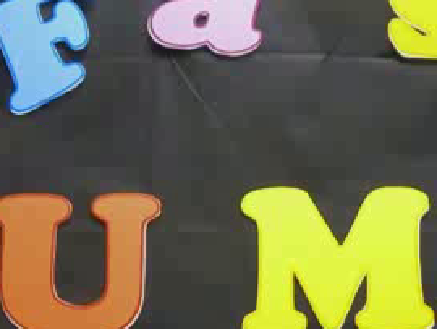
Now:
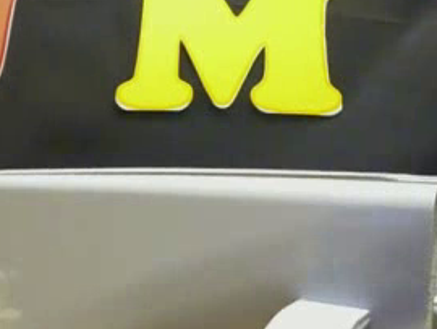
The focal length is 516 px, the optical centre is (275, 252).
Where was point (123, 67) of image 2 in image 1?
[246, 299]
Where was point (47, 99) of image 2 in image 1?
[184, 326]
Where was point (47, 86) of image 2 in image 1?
[182, 314]
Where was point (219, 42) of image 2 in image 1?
[326, 272]
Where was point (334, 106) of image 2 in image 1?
[427, 323]
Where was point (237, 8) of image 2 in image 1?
[340, 236]
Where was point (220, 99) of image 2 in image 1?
[330, 326]
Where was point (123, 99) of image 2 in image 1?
out of view
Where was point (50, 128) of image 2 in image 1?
out of view
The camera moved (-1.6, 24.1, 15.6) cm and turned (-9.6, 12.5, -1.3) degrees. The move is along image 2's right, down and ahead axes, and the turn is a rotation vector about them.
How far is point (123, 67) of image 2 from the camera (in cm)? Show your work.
Match in image 1: (246, 299)
Lens distortion: too large to triangulate
Estimated depth ≈ 68.3 cm
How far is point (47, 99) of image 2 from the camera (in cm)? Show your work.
Match in image 1: (184, 326)
Lens distortion: too large to triangulate
Estimated depth ≈ 65.5 cm
